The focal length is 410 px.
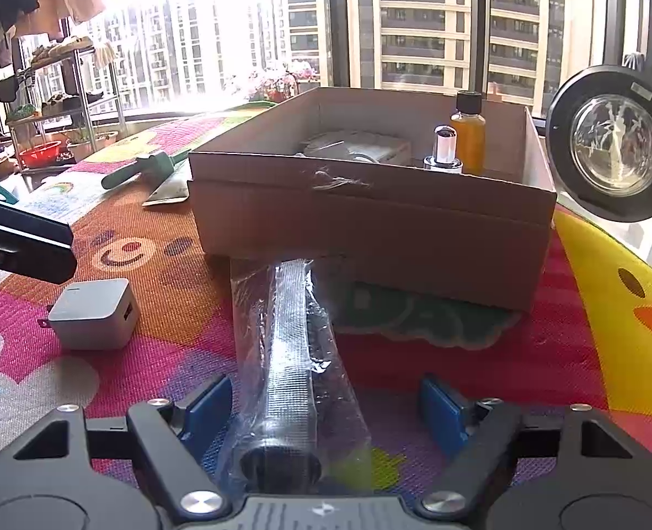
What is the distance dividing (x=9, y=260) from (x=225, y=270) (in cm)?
12.8

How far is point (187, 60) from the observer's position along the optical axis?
217.0 cm

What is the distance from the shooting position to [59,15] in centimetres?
150.4

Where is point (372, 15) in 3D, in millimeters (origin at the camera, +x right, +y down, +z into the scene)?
(226, -1217, 1728)

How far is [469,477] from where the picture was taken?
0.06 meters

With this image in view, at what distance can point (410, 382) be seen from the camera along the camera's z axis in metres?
0.17

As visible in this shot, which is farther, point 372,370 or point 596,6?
point 596,6

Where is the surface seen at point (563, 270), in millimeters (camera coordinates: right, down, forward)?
(146, 2, 224)

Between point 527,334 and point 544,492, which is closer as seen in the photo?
point 544,492

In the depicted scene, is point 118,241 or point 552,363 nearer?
point 552,363

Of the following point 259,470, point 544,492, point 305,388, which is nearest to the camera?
point 544,492

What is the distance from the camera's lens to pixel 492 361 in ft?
0.56

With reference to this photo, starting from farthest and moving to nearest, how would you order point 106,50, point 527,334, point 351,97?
point 106,50 → point 351,97 → point 527,334

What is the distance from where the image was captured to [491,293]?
0.639 feet

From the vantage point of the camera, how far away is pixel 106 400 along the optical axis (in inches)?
6.30

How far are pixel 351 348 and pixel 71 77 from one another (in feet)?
9.32

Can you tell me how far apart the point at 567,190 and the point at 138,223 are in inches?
52.08

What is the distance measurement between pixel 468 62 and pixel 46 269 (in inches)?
79.39

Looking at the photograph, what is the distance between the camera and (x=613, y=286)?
21.2 cm

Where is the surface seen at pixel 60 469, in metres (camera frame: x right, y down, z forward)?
(-0.048, 0.037, 0.056)

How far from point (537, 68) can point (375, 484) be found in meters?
2.09

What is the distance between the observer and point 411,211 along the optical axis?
0.19m

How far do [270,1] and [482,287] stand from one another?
2208 millimetres
